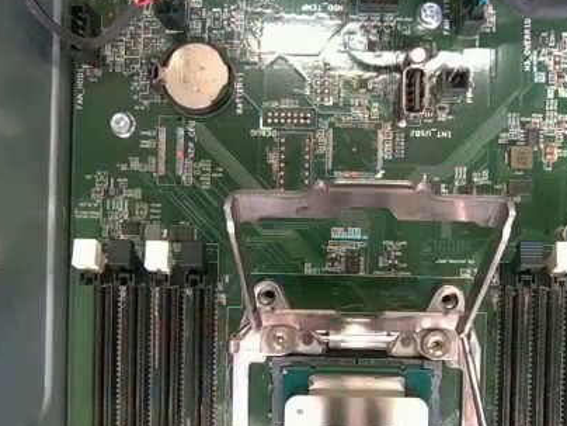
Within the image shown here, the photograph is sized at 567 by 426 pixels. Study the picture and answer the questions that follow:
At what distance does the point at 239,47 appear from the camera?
17.6 centimetres

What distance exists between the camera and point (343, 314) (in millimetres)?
167

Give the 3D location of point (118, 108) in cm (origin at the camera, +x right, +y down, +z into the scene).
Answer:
(-5.1, -3.2, 17.9)

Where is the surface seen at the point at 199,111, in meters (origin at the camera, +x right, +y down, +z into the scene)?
(-0.025, -0.030, 0.172)

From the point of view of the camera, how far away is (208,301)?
171mm

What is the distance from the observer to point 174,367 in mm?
171

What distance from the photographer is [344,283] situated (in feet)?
0.557

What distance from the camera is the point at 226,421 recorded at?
17.0 cm

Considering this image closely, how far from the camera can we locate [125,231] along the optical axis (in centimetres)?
17.6

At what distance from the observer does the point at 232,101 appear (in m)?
0.176

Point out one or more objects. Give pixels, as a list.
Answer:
- cpu cover (365, 197)

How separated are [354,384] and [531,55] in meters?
0.114

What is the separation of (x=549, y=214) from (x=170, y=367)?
12.5 centimetres

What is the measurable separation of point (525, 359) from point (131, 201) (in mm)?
130

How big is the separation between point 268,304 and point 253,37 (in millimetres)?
82
